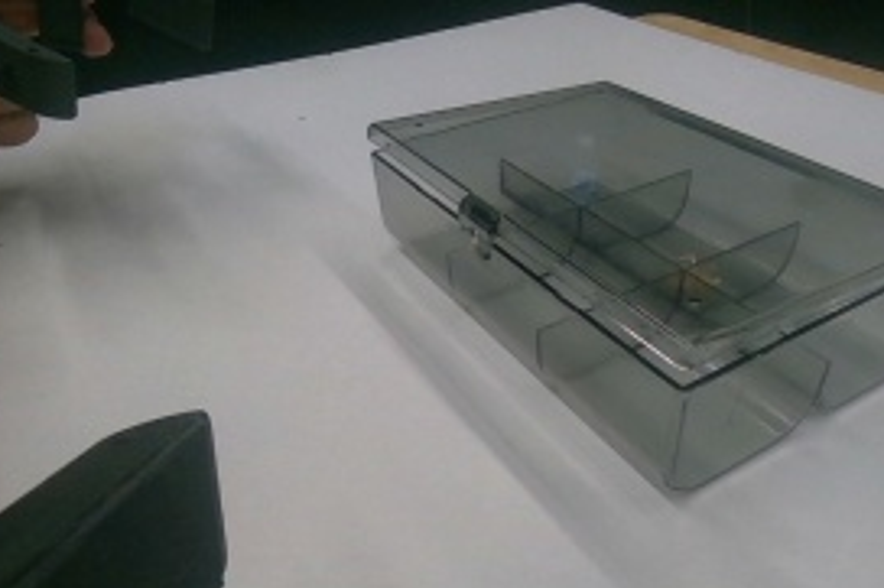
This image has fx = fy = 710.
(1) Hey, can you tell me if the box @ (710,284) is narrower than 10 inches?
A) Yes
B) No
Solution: A
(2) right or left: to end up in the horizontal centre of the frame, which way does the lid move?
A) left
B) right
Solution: A
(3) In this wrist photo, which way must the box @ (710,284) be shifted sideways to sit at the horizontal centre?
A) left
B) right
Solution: A
